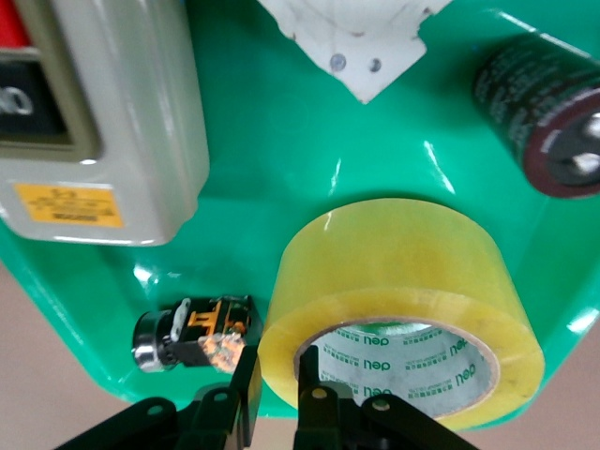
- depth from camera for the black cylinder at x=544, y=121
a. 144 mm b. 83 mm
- b.
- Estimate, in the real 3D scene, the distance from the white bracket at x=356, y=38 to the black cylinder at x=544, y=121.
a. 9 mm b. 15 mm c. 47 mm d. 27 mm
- c.
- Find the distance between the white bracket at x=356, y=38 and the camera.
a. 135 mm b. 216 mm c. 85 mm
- c.
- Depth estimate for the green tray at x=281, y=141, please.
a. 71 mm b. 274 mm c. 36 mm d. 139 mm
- d.
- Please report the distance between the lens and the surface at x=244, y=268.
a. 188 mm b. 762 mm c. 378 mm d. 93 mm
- a.
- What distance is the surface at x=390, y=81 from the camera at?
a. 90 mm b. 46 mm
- a.
